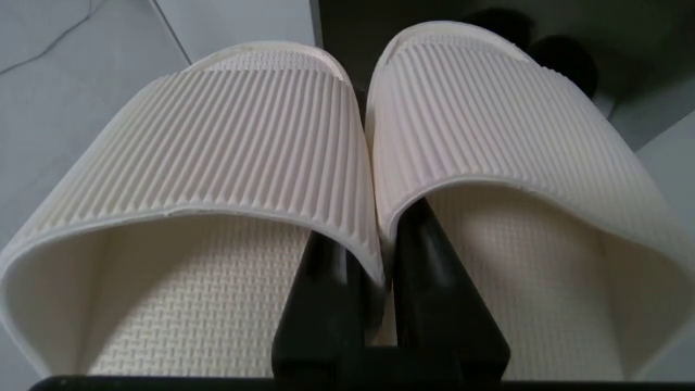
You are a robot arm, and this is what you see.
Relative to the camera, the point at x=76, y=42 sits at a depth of 113 centimetres.
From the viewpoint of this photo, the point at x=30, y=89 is 105 centimetres away.
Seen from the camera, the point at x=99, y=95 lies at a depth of 102 centimetres.
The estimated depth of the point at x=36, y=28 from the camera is 118 centimetres.
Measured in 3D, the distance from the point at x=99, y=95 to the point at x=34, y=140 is 20 centimetres.
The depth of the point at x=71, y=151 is 93 centimetres.
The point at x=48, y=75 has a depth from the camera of 108 centimetres.
